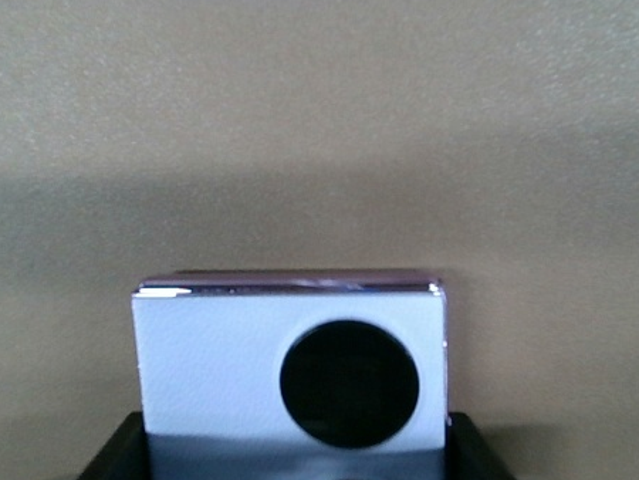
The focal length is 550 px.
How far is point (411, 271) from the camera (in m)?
0.131
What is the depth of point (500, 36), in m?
0.125
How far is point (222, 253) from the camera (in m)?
0.139
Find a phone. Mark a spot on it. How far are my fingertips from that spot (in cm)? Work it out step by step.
Where the fingertips would meet: pixel (302, 425), depth ≈ 16.4 cm
Phone: pixel (293, 364), depth ≈ 12.2 cm
Ahead = object depth - fingertip depth = 12.2 - 16.4 = -4.2 cm
Right of the fingertips ≈ 0.1 cm
Down from the fingertips ≈ -2.9 cm
Distance = √(ahead² + right² + down²) = √((-4.2)² + 0.1² + (-2.9)²) = 5.1 cm
